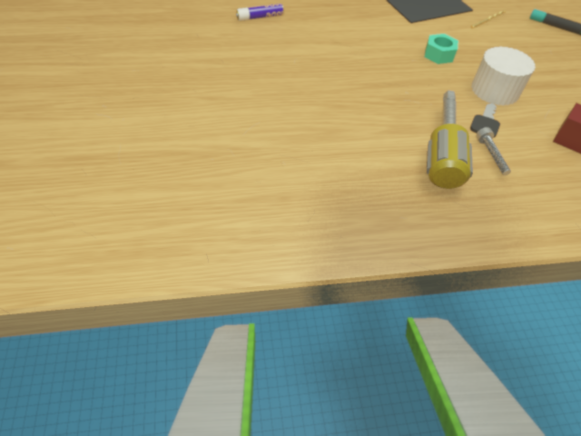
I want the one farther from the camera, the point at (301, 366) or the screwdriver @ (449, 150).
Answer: The point at (301, 366)
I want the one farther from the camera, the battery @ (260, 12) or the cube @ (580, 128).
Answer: The battery
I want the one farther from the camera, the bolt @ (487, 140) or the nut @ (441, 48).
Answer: The nut
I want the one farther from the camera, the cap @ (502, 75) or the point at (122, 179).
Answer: The cap @ (502, 75)
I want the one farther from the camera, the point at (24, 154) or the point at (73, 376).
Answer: The point at (73, 376)
